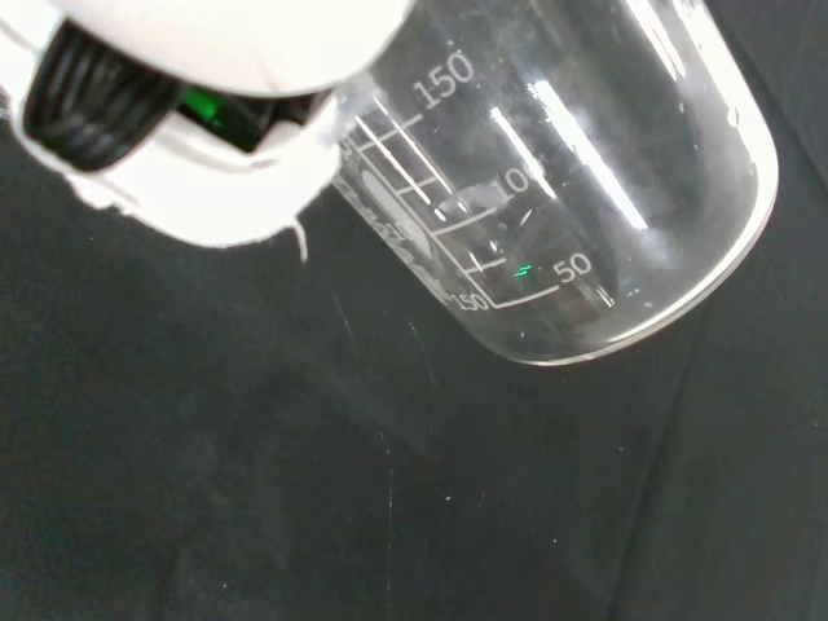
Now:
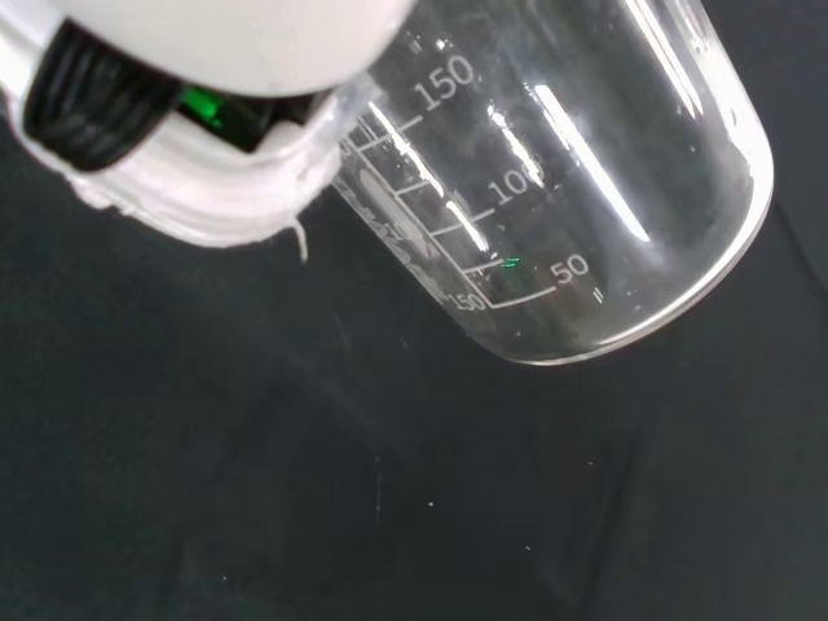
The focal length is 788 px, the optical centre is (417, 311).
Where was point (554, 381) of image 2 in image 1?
[577, 366]
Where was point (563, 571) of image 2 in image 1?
[591, 566]
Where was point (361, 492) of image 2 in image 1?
[371, 489]
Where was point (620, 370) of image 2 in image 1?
[648, 353]
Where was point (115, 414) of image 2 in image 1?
[101, 414]
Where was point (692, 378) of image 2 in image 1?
[727, 360]
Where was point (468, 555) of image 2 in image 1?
[489, 552]
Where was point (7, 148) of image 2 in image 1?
out of view
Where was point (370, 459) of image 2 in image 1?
[380, 455]
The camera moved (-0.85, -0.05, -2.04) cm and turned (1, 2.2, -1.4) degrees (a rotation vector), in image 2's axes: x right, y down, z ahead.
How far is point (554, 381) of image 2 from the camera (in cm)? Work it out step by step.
Same point in image 1: (577, 366)
Lens distortion: small
With the camera's turn undone = (577, 366) rotated by (-1, -2.2, 1.4) degrees = (544, 383)
Shift in x = 544 − 554 = -10 px
Pixels from centre = 544 − 417 = 127 px
Depth = (focal length × move right − pixels from centre × move ahead) / shift = (788 × (-0.85) − 127 × (-2.04)) / (-10) = (-669.8 − (-259.08)) / (-10) = -410.72 / (-10) = 41.1 cm
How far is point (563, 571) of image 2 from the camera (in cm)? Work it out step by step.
Same point in image 1: (591, 566)
Lens distortion: small
With the camera's turn undone = (591, 566) rotated by (-1, -2.2, 1.4) degrees = (554, 583)
Shift in y = 583 − 571 = 12 px
Pixels from centre = 583 − 311 = 272 px
Depth = (focal length × move down − pixels from centre × move ahead) / shift = (788 × (-0.05) − 272 × (-2.04)) / 12 = (-39.4 − (-554.88)) / 12 = 515.48 / 12 = 43.0 cm
